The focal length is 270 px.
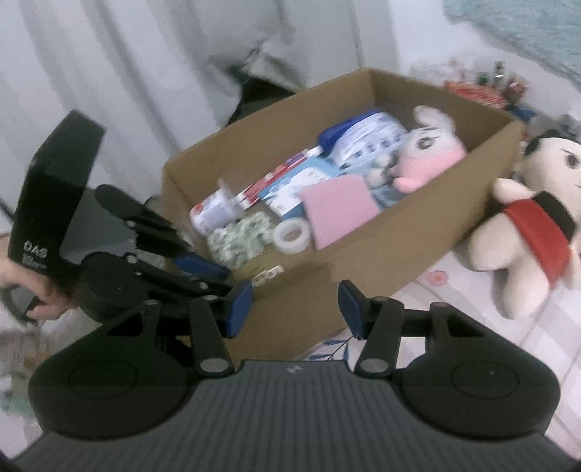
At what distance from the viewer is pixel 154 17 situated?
0.62 meters

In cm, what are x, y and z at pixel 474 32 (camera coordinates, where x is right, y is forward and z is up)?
(109.4, 102.7, 110.4)

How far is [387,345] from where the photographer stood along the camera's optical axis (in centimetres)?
6.2

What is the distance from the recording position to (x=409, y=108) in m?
0.45

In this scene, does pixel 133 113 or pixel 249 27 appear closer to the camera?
pixel 133 113

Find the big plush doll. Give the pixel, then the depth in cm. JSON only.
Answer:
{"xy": [523, 232], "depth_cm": 18.6}

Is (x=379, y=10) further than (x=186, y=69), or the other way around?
(x=379, y=10)

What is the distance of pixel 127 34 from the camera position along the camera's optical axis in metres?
0.59

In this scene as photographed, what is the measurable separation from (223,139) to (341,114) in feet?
0.78

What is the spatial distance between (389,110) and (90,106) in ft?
2.72

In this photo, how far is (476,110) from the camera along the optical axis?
30.9 centimetres

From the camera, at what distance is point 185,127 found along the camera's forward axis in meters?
0.90

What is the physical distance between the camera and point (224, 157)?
0.47m

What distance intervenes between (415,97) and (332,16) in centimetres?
108.9

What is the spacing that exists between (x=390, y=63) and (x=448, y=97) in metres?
1.07

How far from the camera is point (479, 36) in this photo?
1.02 meters

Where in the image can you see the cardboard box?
(418, 232)

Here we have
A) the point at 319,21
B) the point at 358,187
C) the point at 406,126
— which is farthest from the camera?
the point at 319,21

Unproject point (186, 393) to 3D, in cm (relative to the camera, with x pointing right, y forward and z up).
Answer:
(-2.1, 4.4, -3.6)
